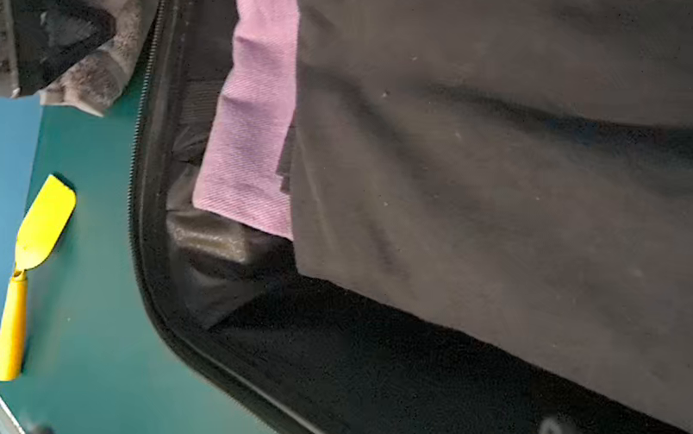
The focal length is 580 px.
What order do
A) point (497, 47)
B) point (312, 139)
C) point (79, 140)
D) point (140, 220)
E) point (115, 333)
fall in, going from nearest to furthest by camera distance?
point (497, 47) → point (312, 139) → point (140, 220) → point (115, 333) → point (79, 140)

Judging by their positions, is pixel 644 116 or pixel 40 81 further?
pixel 40 81

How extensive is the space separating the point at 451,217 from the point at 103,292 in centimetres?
40.1

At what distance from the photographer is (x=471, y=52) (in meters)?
0.222

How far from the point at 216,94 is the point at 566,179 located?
0.631 feet

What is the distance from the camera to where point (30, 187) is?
651 mm

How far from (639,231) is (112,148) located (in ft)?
1.512

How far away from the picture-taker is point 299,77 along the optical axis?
0.919 ft

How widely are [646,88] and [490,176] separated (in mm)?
55

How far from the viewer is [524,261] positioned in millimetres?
207

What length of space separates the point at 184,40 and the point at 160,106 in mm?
36

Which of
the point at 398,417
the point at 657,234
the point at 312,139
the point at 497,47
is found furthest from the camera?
the point at 312,139

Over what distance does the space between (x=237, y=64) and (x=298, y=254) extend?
0.106 metres

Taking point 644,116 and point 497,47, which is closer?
point 644,116

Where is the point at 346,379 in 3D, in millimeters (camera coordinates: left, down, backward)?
(1, 64, -266)

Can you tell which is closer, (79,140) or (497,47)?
(497,47)

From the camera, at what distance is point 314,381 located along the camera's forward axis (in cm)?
26.2

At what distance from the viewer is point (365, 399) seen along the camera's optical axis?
25.2 centimetres

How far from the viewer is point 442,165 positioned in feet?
0.743

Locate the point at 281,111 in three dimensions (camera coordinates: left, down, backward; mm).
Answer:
(35, -54, -302)

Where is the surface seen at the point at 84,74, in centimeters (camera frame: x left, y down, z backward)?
(22.5, -11.4, -46.4)

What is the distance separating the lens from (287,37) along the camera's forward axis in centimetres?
29.7

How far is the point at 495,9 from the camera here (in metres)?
0.214
